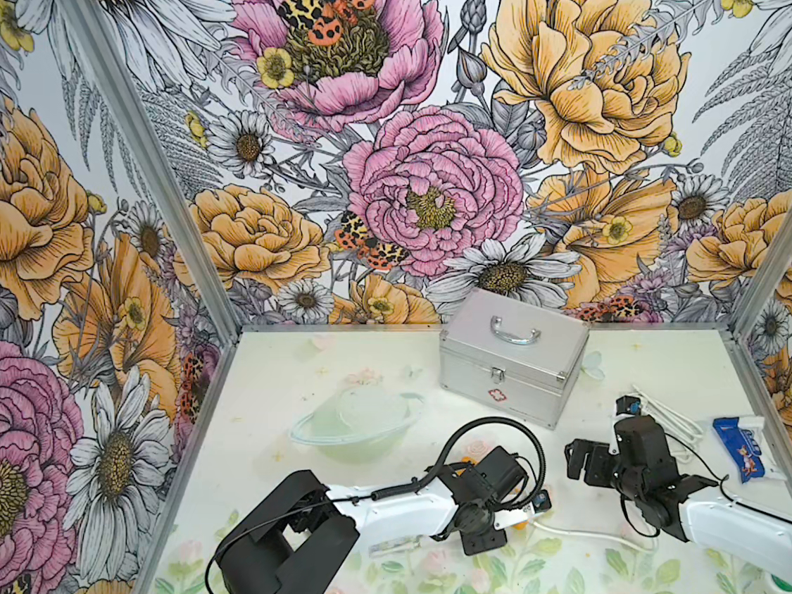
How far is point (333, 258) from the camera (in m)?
1.131
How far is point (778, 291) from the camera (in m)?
1.140
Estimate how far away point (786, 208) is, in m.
1.047
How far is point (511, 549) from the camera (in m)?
0.906
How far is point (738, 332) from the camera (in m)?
1.264
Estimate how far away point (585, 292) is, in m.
1.200
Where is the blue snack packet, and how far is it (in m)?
(743, 446), 1.000 m
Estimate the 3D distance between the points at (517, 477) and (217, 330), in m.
0.840
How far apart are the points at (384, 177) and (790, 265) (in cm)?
83.8
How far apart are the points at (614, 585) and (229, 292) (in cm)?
99.3
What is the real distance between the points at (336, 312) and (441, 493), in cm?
73.5
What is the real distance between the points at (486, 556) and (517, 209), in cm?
64.7
